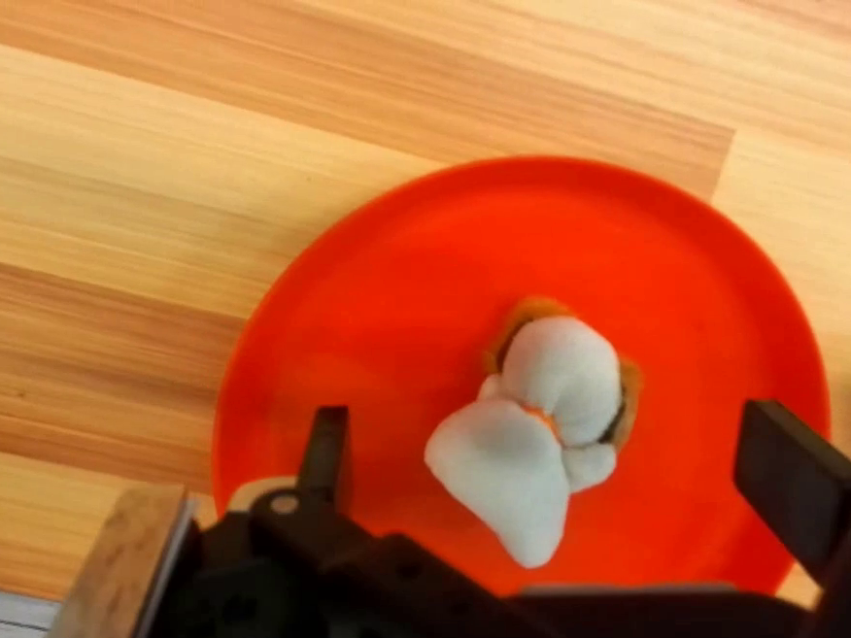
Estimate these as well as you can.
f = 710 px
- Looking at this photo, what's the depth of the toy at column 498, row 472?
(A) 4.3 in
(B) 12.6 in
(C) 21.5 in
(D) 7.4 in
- (D)
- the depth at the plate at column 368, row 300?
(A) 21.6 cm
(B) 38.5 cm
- (A)
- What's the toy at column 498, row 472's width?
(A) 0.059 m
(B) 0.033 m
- (A)
